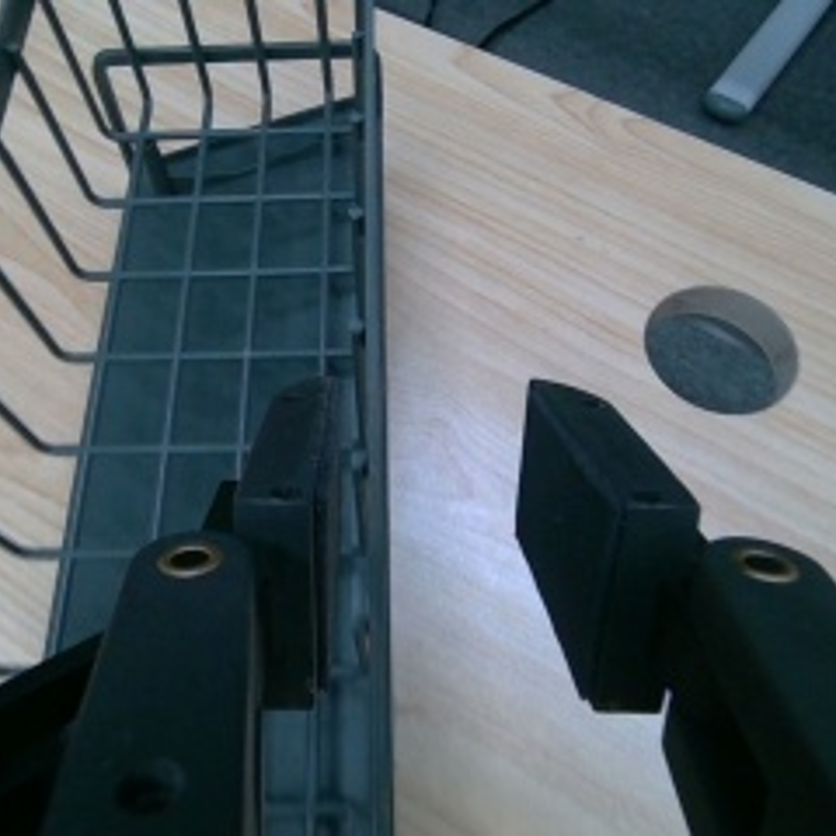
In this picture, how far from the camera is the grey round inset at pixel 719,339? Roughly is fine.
Approx. 267 millimeters.

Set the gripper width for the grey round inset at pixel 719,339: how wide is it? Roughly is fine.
Approx. 50 millimeters.

